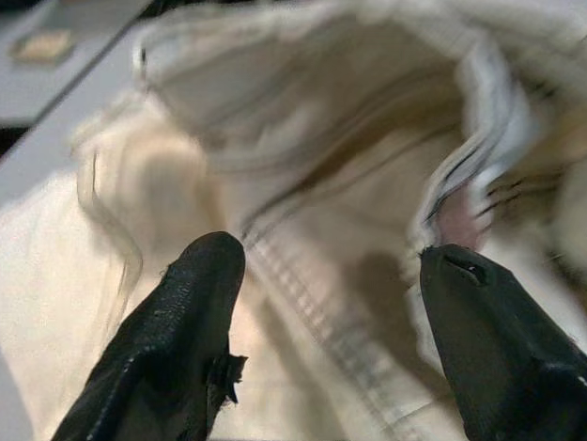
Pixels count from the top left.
Which object has the greater depth, the spot at (446, 251) or the spot at (531, 420)?

The spot at (446, 251) is further.

The spot at (199, 433) is how far from the spot at (499, 298)?

roughly 6.0 cm

Length of the straight line joining the spot at (541, 369) and the spot at (446, 251)?

approx 3.6 cm

